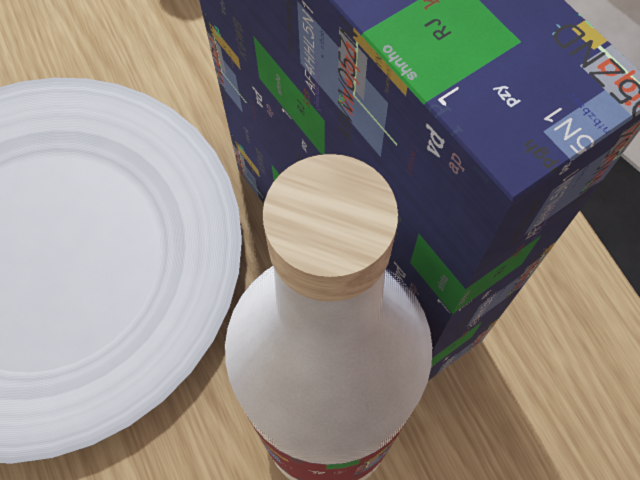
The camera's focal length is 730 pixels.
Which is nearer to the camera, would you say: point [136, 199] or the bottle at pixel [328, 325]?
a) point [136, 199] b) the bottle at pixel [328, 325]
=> b)
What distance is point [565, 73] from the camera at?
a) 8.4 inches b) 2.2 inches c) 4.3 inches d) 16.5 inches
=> a)
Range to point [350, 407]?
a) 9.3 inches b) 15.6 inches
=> a)
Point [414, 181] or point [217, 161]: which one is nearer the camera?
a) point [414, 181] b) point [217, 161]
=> a)
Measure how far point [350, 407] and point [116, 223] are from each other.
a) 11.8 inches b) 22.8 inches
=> a)
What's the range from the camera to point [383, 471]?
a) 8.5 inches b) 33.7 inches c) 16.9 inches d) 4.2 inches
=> c)
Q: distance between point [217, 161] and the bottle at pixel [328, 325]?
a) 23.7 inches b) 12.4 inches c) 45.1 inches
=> b)
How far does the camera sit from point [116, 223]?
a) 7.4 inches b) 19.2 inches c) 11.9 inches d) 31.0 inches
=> b)
